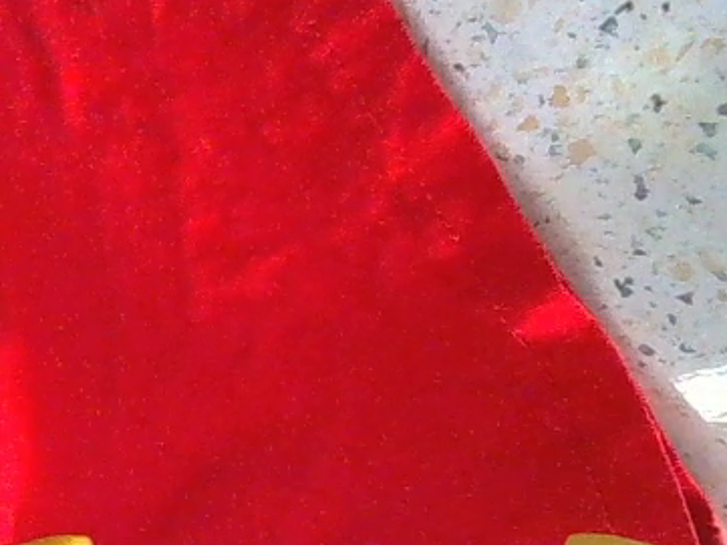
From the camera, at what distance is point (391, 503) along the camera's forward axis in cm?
18.2

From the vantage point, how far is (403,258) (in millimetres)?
147

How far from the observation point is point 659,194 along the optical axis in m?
0.12

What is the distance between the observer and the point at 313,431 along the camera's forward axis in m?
0.19

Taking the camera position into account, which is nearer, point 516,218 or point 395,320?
point 516,218

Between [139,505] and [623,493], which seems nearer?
[623,493]

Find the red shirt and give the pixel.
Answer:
(174, 194)

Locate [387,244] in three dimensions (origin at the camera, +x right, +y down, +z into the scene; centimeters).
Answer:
(0.4, -0.5, 14.8)

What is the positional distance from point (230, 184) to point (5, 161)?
3.29 inches

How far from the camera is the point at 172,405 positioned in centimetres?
21.8

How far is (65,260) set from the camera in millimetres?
214

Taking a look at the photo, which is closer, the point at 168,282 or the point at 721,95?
the point at 721,95

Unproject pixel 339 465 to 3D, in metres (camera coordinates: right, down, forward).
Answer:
(-0.006, 0.046, 0.187)

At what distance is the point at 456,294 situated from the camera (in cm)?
14.3

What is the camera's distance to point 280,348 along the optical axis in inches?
7.05

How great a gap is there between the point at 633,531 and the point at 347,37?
10.1cm

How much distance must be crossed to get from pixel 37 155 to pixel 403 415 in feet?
0.38

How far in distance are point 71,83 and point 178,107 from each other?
34mm
